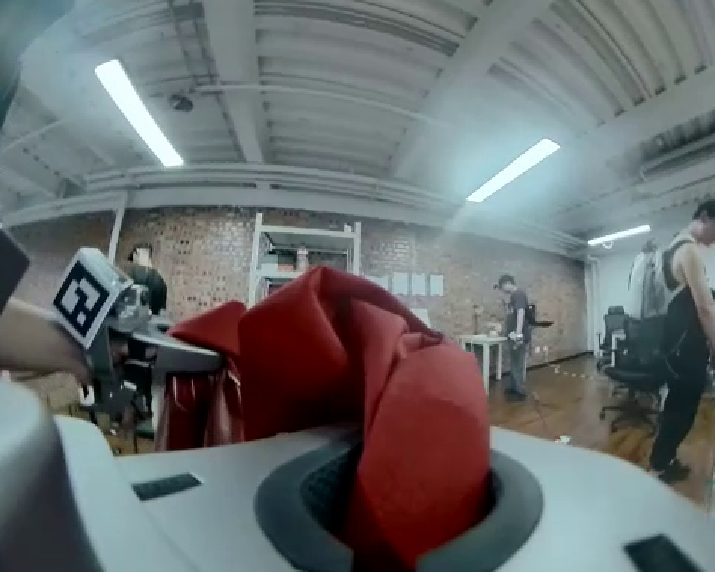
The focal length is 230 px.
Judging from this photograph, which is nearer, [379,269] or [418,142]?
[418,142]

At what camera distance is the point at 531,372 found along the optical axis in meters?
3.022

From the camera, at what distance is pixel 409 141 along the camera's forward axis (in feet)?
6.728

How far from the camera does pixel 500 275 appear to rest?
3.267 meters

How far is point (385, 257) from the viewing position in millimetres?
2950

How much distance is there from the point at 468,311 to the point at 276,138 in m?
3.358

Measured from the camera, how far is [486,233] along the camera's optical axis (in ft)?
10.645

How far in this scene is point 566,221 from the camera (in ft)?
9.643

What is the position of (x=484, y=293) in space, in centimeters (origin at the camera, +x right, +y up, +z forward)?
(197.2, -10.4, 315.8)

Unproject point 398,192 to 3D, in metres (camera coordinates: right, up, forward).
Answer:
(0.485, 1.168, 2.681)

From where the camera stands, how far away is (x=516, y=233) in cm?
337.7

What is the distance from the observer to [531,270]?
3.446 metres

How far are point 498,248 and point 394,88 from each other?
9.597ft

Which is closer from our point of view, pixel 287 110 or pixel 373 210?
pixel 287 110

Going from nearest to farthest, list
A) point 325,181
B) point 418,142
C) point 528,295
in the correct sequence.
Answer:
point 418,142 → point 325,181 → point 528,295

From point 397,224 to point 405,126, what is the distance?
1.284 meters

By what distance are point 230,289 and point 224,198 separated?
1114 millimetres

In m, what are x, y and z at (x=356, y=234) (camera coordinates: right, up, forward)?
(-0.014, 0.510, 2.252)

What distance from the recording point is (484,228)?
10.642 feet

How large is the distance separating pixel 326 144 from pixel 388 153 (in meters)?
0.724

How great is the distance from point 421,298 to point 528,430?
201.5 cm

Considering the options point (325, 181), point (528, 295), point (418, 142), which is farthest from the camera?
point (528, 295)

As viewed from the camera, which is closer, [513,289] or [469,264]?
[513,289]
